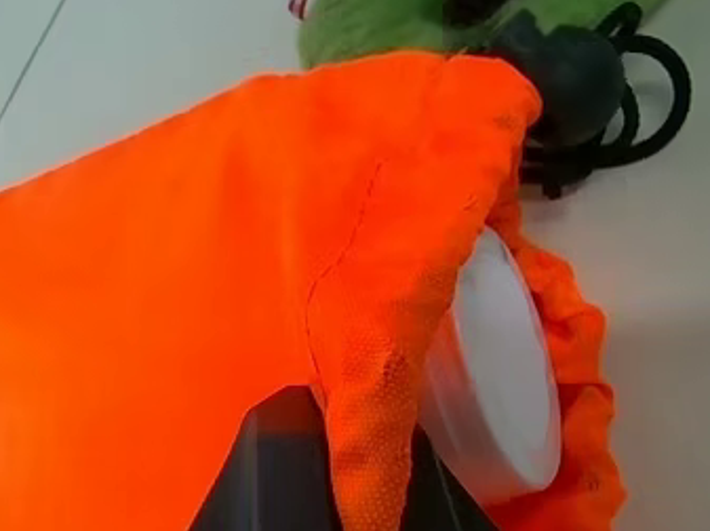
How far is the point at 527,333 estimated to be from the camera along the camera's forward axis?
11.1 centimetres

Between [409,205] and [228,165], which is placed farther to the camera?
[228,165]

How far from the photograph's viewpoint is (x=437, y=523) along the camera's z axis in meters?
0.068

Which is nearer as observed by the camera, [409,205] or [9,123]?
[409,205]

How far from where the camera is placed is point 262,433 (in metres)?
0.077

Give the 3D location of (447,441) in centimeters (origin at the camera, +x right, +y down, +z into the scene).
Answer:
(1.0, 2.0, 9.3)

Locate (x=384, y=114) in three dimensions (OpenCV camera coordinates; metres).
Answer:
(0.004, -0.021, 0.121)

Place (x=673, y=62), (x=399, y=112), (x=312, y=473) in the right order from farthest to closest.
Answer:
1. (x=673, y=62)
2. (x=399, y=112)
3. (x=312, y=473)

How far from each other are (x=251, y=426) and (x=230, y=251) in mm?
54

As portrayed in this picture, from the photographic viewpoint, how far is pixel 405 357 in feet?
0.240

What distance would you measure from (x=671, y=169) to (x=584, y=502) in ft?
0.206

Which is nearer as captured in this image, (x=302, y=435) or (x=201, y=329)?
(x=302, y=435)

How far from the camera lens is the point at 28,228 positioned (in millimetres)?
175

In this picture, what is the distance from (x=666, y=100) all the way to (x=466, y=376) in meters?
0.082

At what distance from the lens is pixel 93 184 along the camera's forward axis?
16.6cm

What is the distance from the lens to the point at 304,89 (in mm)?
136

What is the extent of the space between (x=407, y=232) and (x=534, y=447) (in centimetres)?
3.5

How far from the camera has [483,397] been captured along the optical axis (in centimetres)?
9.5

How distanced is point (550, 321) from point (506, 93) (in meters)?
0.041

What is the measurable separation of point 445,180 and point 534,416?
3.2cm

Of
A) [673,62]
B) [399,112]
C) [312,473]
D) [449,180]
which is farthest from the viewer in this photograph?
[673,62]

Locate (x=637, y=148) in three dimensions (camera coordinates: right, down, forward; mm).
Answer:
(46, -19, 149)

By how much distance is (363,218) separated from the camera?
9.9cm
